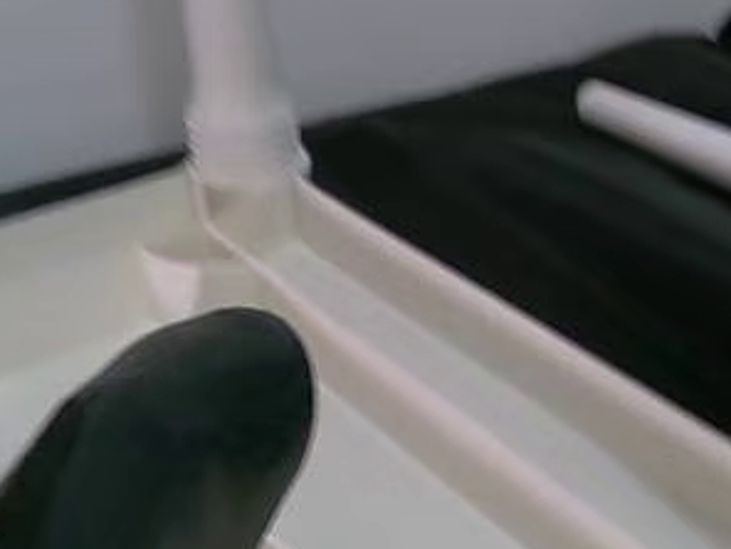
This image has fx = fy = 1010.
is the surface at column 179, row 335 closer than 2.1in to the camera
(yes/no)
No.
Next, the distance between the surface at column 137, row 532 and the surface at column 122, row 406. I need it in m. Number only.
0.011
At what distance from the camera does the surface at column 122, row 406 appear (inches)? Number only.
3.1
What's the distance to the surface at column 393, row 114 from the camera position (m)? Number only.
0.601
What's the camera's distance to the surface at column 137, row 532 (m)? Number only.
0.071
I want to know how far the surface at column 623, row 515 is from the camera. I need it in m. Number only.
0.270
